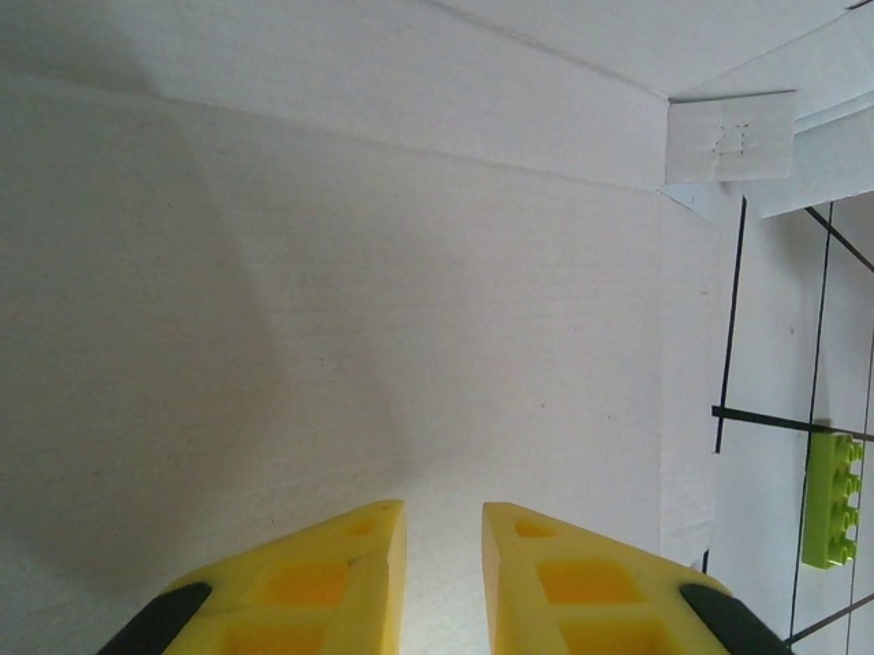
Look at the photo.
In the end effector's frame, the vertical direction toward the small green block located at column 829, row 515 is down.
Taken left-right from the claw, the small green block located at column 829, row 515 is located 0.186 metres right.
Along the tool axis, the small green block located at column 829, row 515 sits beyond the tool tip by 0.122 metres.
